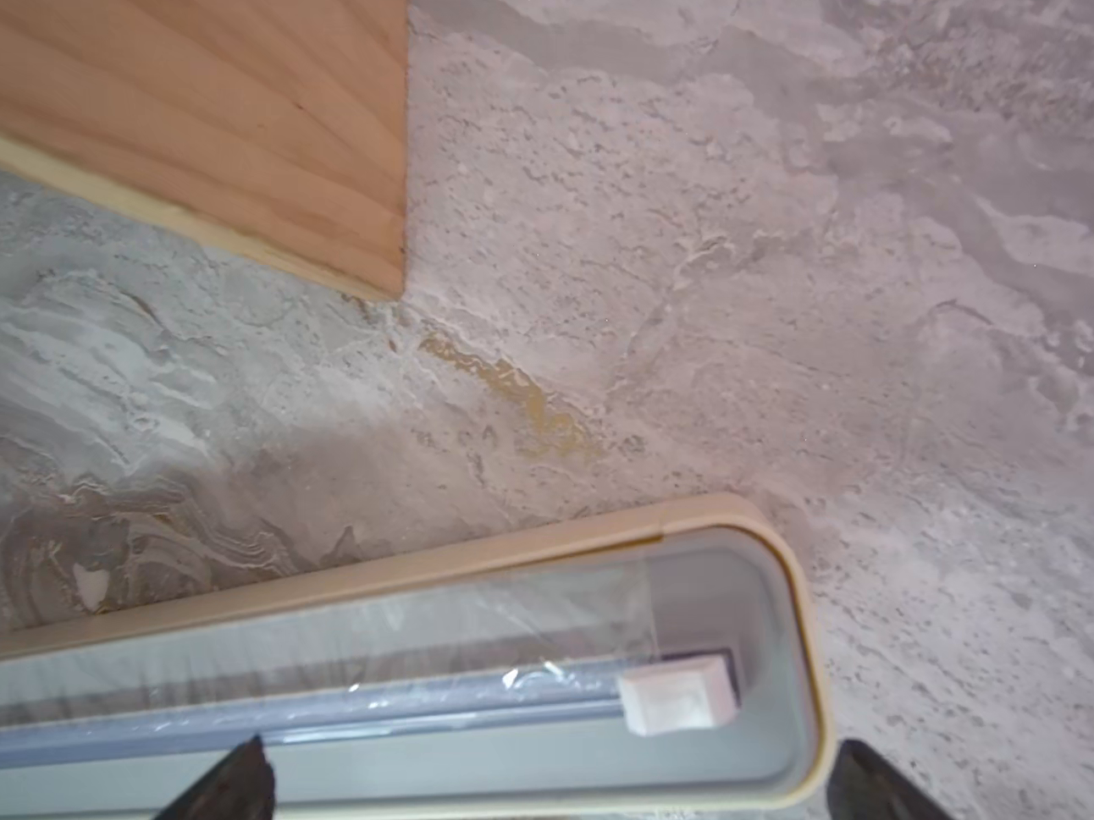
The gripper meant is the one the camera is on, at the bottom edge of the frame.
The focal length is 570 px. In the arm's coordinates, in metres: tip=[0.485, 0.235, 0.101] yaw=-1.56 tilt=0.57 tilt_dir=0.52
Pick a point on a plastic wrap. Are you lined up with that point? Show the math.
Plastic wrap: pixel (500, 649)
Going straight down, the gripper lands at: (581, 714)
Offset right in the picture ≈ -0.018 m
Offset up in the picture ≈ 0.011 m
Picture right, in the arm's axes = (cos(yaw), sin(yaw)) = (cos(-1.56), sin(-1.56)) = (0.011, -1.000)
Picture up, in the arm's axes = (-sin(yaw), cos(yaw)) = (1.000, 0.011)
Move = offset right × picture right + offset up × picture up = -0.018 × (0.011, -1.000) + 0.011 × (1.000, 0.011) = (0.011, 0.018) m
New position = tip + move = (0.485, 0.235) + (0.011, 0.018) = (0.496, 0.253) m
Distance to move = √(0.011² + 0.018²) = 0.021 m
Lined up (within 0.02 m)? 0.021 ≥ 0.02, so no
